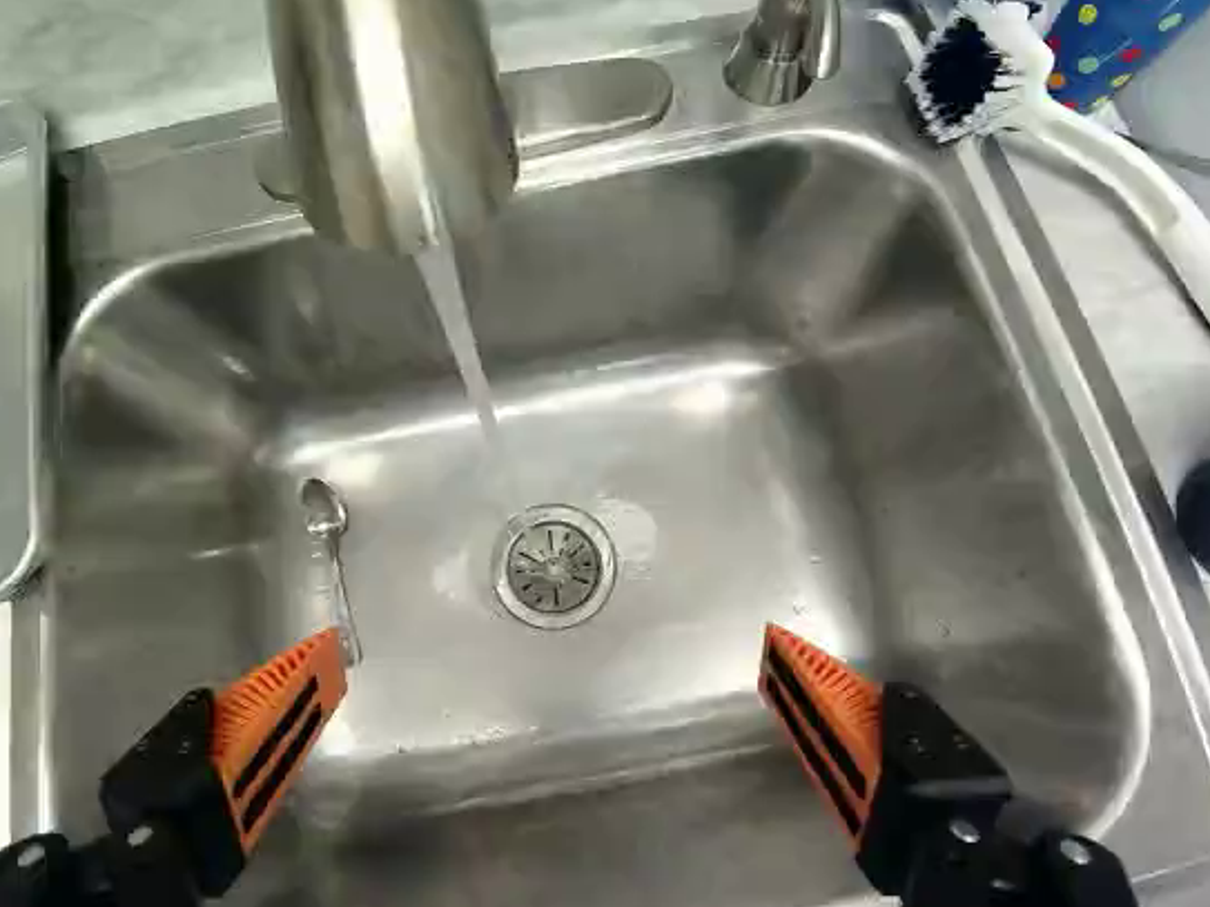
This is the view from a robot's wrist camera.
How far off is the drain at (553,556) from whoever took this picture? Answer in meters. ~0.497 m
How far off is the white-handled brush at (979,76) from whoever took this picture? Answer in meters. ~0.273 m
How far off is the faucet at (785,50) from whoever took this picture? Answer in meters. ~0.302 m
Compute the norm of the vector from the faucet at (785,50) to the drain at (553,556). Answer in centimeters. ~38.7 cm
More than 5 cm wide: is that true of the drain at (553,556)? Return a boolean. true
